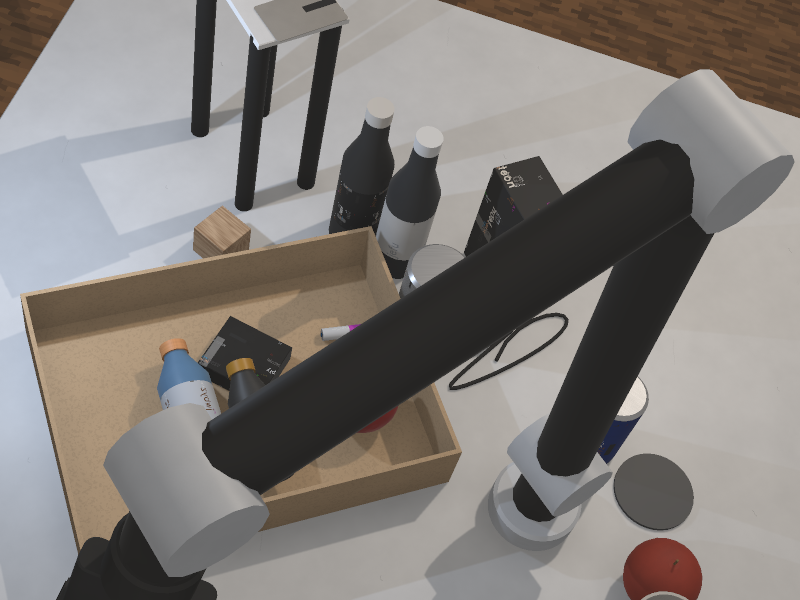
(1) Compared to 4 centimetres, is the block @ (221,234) wider?
Solution: Yes.
(2) The coaster — how wide is it in reality?
Solution: Somewhere near 9 centimetres.
(3) Guess how far the block @ (221,234) is from the lens.
Solution: Its depth is about 151 centimetres.
